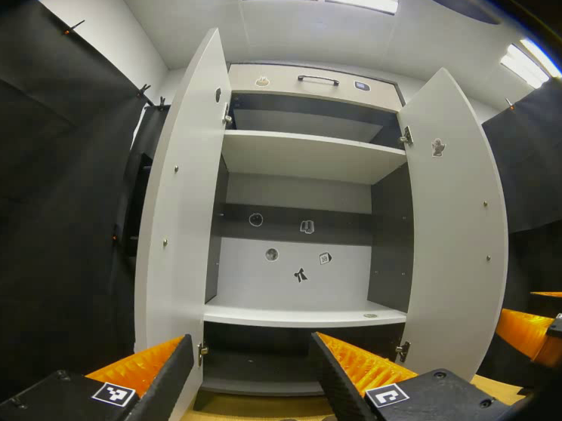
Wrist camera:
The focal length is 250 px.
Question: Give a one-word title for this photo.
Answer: Cabinet

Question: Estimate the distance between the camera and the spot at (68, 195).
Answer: 0.586 m

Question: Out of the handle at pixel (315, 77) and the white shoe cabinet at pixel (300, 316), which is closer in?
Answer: the white shoe cabinet

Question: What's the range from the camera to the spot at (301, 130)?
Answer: 0.758 m

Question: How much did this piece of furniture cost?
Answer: Can't tell from the photo.

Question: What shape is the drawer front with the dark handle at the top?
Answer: It is a long, flat rectangle.

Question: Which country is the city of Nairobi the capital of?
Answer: Nairobi is the capital of Kenya.

